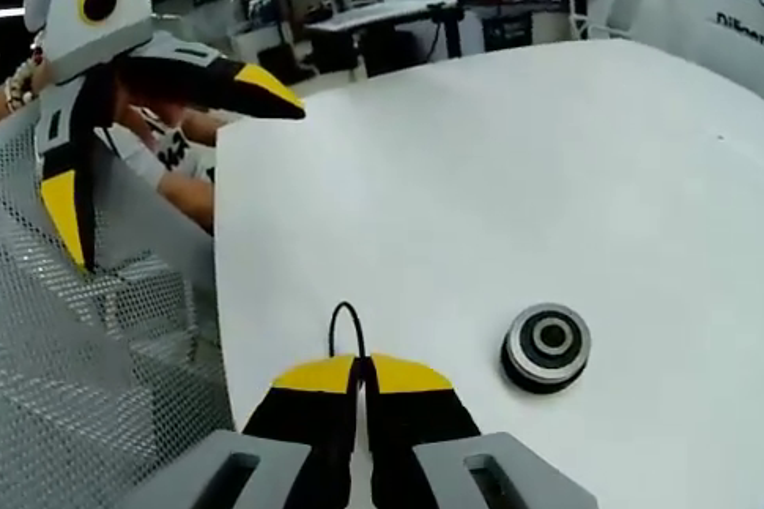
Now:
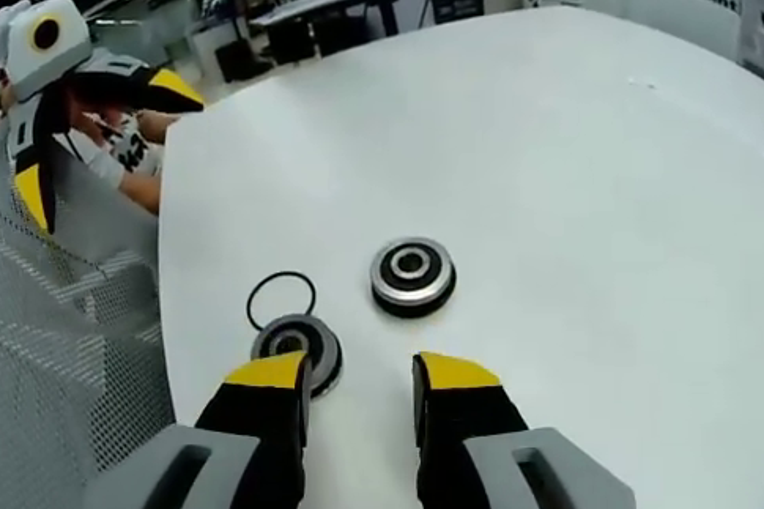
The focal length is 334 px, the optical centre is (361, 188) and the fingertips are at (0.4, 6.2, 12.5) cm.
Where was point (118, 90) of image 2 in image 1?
[187, 83]
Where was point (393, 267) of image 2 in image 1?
[535, 339]
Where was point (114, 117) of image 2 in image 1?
[172, 114]
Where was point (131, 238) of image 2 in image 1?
[179, 257]
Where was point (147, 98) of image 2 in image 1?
[228, 96]
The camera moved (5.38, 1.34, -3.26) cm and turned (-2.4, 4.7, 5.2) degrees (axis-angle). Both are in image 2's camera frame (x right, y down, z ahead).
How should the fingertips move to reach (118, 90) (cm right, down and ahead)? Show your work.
In image 1: (187, 83)
Lens distortion: too large to triangulate
Depth by eye ≈ 19.6 cm
Right of the camera ≈ -18.4 cm
Down from the camera ≈ -7.5 cm
From the fingertips = (right, down, depth) − fingertips = (-18.4, -7.5, 19.6) − (0.4, 6.2, 12.5) = (-18.8, -13.7, 7.1) cm
Would the fingertips close on that exact spot? no
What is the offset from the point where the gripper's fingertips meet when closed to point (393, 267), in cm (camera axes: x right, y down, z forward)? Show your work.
In image 1: (535, 339)
Lens distortion: too large to triangulate
Depth by eye ≈ 16.3 cm
Right of the camera = (x − centre x) × depth / focal length = (393 − 361) × 16.3 / 334 = 1.6 cm
Down from the camera = (y − centre y) × depth / focal length = (267 − 188) × 16.3 / 334 = 3.9 cm
From the fingertips = (right, down, depth) − fingertips = (1.6, 3.9, 16.3) − (0.4, 6.2, 12.5) = (1.2, -2.3, 3.8) cm
Would the fingertips close on that exact spot? no
